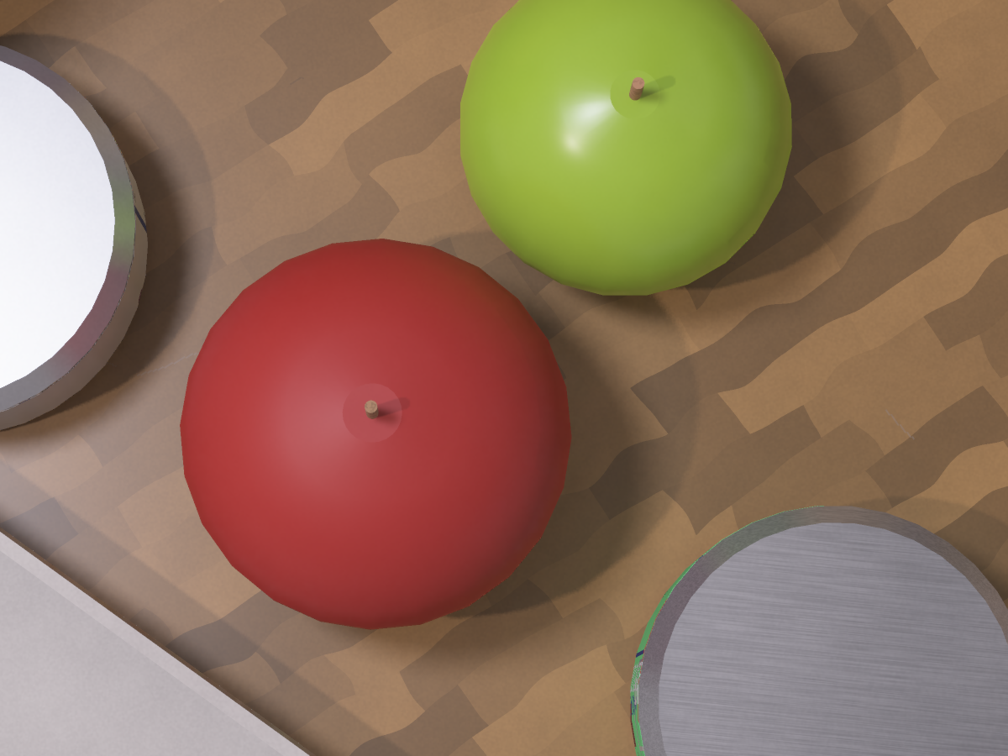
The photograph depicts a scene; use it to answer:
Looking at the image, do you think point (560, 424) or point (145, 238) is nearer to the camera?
point (560, 424)

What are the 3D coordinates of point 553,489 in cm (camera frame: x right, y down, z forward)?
(1.0, 2.3, 60.0)

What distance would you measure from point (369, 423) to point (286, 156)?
106 millimetres

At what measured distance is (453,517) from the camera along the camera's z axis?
0.580 m

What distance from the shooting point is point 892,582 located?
61.5cm

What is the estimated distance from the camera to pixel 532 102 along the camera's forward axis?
60.0 cm

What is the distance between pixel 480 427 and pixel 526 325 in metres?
0.031

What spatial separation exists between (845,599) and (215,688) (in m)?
0.136

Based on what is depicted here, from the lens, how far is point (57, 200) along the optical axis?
622 millimetres

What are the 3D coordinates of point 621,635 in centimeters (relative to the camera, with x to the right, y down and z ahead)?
(2.6, 5.8, 64.7)

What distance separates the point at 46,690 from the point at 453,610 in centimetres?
10.0

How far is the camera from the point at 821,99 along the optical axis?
0.665 metres

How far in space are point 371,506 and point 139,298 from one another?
103 mm

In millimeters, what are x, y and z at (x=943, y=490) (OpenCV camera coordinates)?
(100, 25, 653)

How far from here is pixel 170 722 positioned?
0.640m

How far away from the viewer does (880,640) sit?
2.013 feet

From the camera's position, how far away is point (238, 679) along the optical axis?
64.4 centimetres

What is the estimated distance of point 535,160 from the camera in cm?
60.0

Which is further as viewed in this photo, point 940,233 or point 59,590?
point 940,233

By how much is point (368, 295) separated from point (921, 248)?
0.145 metres

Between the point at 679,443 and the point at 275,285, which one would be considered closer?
the point at 275,285
